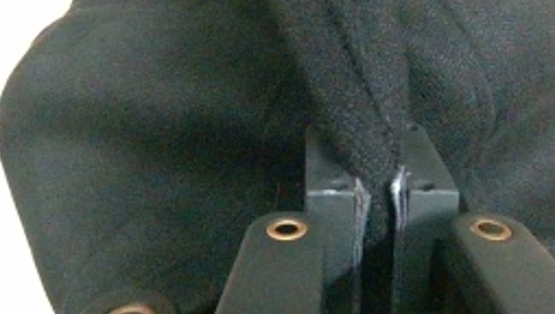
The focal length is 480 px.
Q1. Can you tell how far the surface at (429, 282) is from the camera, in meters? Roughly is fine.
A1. 0.08 m

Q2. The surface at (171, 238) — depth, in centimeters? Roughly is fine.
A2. 14 cm

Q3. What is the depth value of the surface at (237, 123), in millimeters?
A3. 152 mm

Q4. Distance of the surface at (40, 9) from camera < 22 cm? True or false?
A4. False

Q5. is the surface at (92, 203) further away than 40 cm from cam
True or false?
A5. False

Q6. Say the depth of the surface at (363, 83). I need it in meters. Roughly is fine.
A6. 0.09 m

